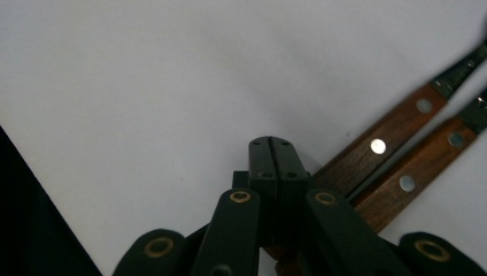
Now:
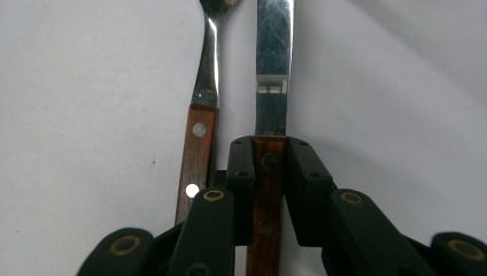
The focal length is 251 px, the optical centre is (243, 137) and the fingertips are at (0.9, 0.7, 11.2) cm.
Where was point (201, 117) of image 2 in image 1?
[434, 97]
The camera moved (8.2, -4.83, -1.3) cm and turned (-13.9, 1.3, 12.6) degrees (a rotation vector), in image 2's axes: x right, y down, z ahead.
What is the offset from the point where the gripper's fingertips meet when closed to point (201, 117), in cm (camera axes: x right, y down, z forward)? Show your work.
Match in image 1: (434, 97)
Lens distortion: small
With the camera's turn undone = (434, 97) rotated by (13.9, -1.3, -12.6) degrees = (421, -12)
Shift in x = 421 - 201 = 220 px
Pixels from centre = 421 - 243 = 178 px
Depth = (focal length × move right - pixels from centre × move ahead) / shift = (251 × 8.2 - 178 × (-1.3)) / 220 = (2058.2 - (-231.4)) / 220 = 2289.6 / 220 = 10.4 cm
Right of the camera = (x - centre x) × depth / focal length = (201 - 243) × 10.4 / 251 = -1.7 cm
Down from the camera = (y - centre y) × depth / focal length = (117 - 137) × 10.4 / 251 = -0.8 cm
From the fingertips = (right, down, depth) - fingertips = (-1.7, -0.8, 10.4) - (0.9, 0.7, 11.2) = (-2.6, -1.5, -0.8) cm
Would closing now pinch that exact spot? maybe
